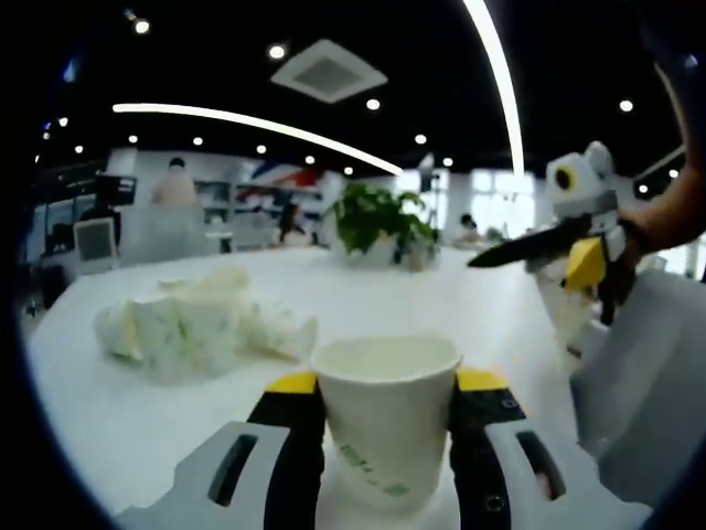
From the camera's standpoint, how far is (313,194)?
5.931 metres

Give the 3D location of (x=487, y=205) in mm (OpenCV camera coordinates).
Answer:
(2514, -1488, 4806)

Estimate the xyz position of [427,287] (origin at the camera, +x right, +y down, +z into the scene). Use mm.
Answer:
(131, 42, 597)

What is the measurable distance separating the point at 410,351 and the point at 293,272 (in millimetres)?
636

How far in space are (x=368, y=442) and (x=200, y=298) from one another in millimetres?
184

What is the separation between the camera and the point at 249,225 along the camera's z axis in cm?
282.6

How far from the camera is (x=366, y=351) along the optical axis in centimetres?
10.7

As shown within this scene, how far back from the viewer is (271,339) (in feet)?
0.719

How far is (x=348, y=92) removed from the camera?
7.000 ft

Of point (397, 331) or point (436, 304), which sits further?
point (436, 304)

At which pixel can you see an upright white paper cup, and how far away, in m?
(386, 425), 0.069 m

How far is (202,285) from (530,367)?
390 millimetres

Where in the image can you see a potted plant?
(381, 221)

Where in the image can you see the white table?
(143, 420)

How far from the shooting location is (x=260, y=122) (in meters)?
2.903

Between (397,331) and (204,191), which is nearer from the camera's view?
(397,331)

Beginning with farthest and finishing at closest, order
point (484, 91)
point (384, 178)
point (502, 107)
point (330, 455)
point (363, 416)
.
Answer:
point (384, 178) > point (502, 107) > point (484, 91) > point (330, 455) > point (363, 416)

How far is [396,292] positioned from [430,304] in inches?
4.01

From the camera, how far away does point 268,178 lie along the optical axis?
4911mm

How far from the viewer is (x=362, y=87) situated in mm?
2034
